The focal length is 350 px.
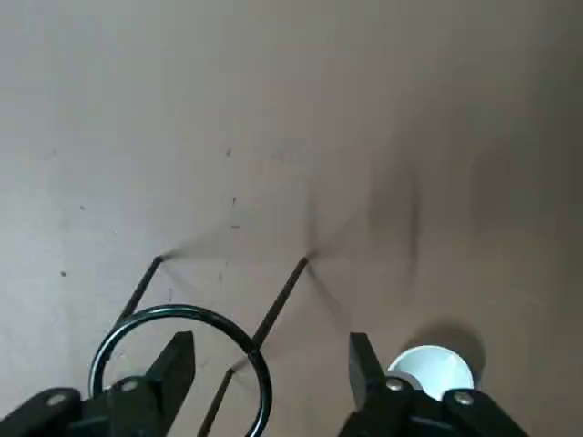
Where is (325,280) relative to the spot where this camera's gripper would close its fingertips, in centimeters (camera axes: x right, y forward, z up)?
(3.4, 11.7, 0.8)

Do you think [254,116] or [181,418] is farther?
[181,418]

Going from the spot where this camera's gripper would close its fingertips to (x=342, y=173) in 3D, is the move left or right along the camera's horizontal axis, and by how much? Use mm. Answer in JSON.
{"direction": "right", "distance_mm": 46}

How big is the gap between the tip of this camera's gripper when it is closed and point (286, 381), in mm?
150

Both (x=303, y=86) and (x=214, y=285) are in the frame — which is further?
(x=214, y=285)

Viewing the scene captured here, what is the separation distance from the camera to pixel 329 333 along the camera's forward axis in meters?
0.279

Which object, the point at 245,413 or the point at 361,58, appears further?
the point at 245,413

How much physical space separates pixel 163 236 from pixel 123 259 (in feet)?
0.122

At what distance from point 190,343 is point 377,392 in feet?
0.249

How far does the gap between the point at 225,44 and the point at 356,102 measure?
0.102 metres

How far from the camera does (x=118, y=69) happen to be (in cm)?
25.3

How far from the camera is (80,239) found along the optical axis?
0.890 feet

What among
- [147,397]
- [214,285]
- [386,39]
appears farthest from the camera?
[214,285]

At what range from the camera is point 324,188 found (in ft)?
0.862

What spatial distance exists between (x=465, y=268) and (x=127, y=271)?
26.2 cm

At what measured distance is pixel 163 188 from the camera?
26.5 cm

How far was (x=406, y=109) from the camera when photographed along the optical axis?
0.254 metres

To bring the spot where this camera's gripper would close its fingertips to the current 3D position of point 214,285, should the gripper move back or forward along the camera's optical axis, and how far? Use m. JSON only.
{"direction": "forward", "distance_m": 0.119}

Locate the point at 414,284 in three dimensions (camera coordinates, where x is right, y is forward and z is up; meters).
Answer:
(0.094, 0.272, -0.050)

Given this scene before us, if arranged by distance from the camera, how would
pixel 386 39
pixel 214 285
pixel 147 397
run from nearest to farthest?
pixel 147 397 < pixel 386 39 < pixel 214 285

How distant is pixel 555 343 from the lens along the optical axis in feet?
0.908

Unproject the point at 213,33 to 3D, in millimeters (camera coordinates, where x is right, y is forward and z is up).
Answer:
(-56, 248, 133)

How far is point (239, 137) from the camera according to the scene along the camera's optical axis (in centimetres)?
25.8

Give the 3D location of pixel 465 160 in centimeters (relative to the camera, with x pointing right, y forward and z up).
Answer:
(12.7, 25.8, 4.4)

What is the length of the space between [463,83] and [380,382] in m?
0.228

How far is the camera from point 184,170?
0.861ft

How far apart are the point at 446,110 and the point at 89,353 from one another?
0.335 m
